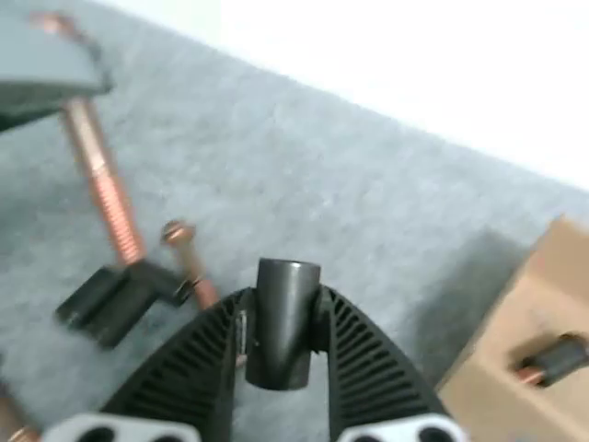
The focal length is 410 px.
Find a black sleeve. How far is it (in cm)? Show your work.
Position in the image: (279, 327)
Endpoints: (275, 390), (292, 261)
Size in pixels = √((292 - 275)² + (390 - 261)²) = 130 px
True size ≈ 3.7 cm
Distance = focal length · true size / size in pixels = 410 · 3.7 / 130 = 11.7 cm
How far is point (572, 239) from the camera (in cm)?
26.6
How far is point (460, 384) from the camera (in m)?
0.187
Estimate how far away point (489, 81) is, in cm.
39.6
